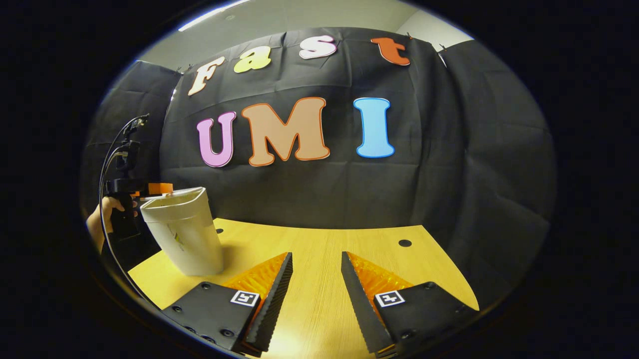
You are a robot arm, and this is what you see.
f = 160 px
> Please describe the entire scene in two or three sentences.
A gripper with black and orange fingers extends over a light wooden table, seen through a wide fisheye lens. A pale bin stands on the left side of the table, beside a hand and a dark device with an orange part. Behind the table, black fabric displays large coloured letters reading "Fast UMI".
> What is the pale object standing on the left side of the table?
A bin
> What is the direct line distance between the pale wooden tabletop seen at [319, 249] and the white plastic desktop garbage bin seen at [182, 232]? Round it.
40 cm
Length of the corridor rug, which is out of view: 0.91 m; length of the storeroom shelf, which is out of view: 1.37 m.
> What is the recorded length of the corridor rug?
0.91 m
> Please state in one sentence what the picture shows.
The picture shows a fisheye view of a two-jawed gripper above a wooden table, with a pale bin to the left and colourful letters on a black cloth backdrop.
> Depth difference? the pale wooden tabletop seen at [319, 249] vs. the white plastic desktop garbage bin seen at [182, 232]. Round it.
22 cm
